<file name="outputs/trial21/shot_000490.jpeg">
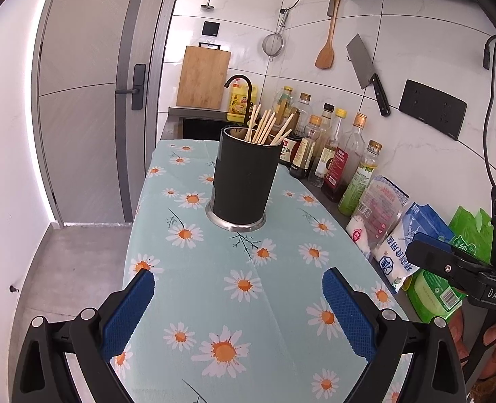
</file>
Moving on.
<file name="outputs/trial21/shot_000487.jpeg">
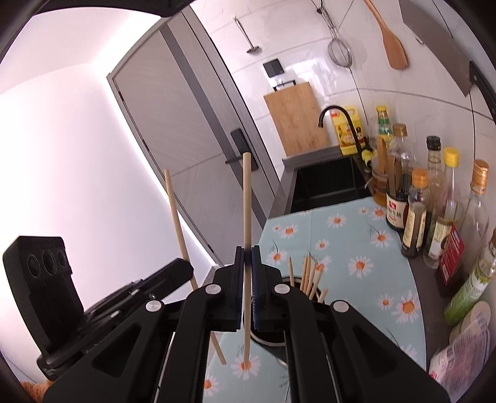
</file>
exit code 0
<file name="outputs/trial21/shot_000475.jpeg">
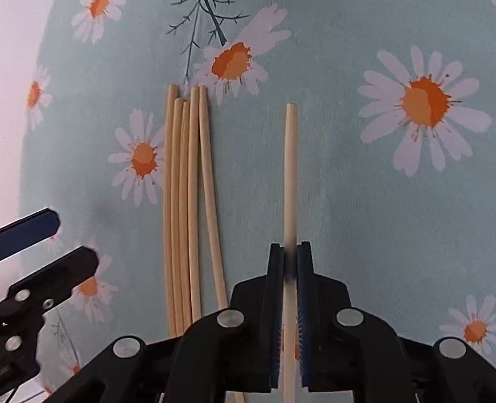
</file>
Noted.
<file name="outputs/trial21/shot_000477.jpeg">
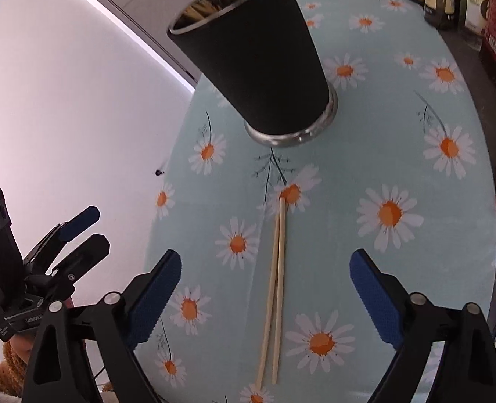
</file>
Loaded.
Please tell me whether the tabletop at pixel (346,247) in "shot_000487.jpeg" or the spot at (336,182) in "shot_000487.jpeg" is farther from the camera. The spot at (336,182) in "shot_000487.jpeg" is further.
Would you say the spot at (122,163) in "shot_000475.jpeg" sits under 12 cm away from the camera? no
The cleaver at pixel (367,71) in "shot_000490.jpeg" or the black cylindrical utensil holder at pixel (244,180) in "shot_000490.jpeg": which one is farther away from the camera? The cleaver is further away.
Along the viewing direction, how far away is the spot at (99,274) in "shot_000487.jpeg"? The camera is 92.1 cm from the spot at (99,274) in "shot_000487.jpeg".
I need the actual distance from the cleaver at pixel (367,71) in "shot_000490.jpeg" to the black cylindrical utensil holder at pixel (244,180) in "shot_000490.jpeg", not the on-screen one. Close to 49.1 cm.
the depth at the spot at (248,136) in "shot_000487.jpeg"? Roughly 105.7 cm from the viewpoint.
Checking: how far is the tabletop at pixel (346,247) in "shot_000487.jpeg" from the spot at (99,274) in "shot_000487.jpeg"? Just about 136.6 cm.
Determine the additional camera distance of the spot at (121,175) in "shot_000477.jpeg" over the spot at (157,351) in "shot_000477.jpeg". The spot at (121,175) in "shot_000477.jpeg" sits 102.9 cm further back.
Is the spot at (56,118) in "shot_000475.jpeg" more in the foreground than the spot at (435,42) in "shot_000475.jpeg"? no
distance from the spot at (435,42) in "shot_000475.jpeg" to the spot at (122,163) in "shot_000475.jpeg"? Roughly 18.7 cm.
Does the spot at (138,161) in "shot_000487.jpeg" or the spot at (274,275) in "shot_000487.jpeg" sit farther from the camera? The spot at (138,161) in "shot_000487.jpeg" is further.
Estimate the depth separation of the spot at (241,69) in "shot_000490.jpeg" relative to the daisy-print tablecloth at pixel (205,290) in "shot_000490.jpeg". 79.1 cm more distance.
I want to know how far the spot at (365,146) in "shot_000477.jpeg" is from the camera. Roughly 19.8 cm.
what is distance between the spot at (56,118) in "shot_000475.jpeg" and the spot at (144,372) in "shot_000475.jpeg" Close to 22.0 cm.
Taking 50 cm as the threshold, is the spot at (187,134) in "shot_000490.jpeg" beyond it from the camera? yes
